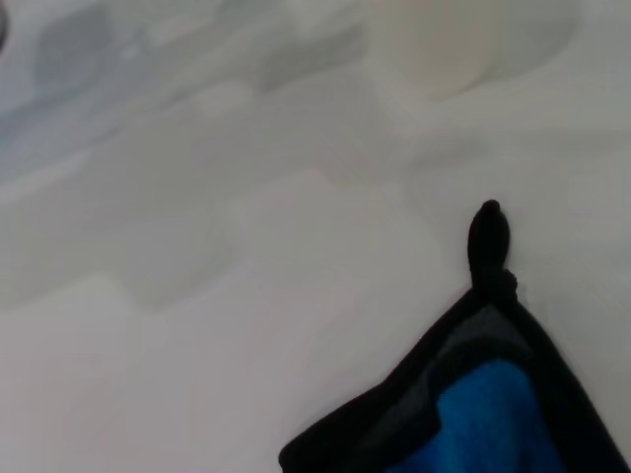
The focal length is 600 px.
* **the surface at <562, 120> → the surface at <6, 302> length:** 0.26 m.
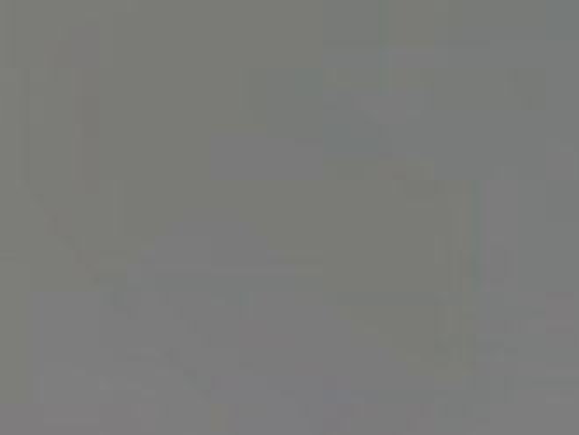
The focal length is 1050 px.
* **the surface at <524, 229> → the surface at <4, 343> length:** 0.08 m.
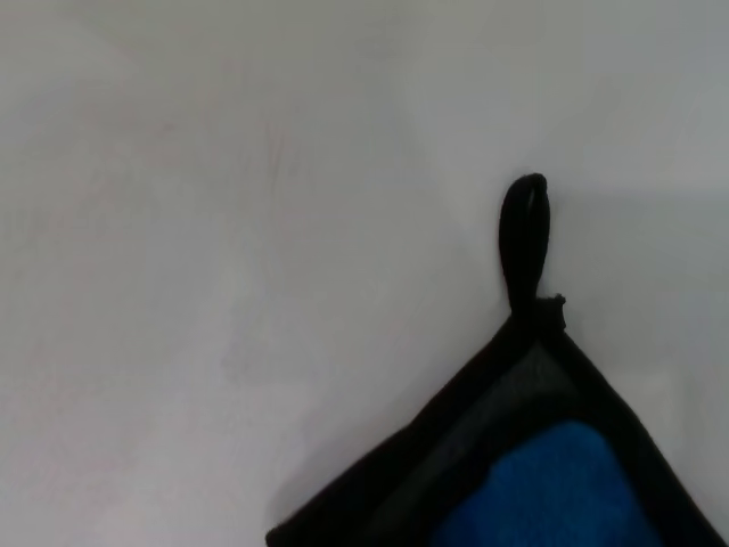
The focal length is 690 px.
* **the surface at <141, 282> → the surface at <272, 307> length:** 0.04 m.
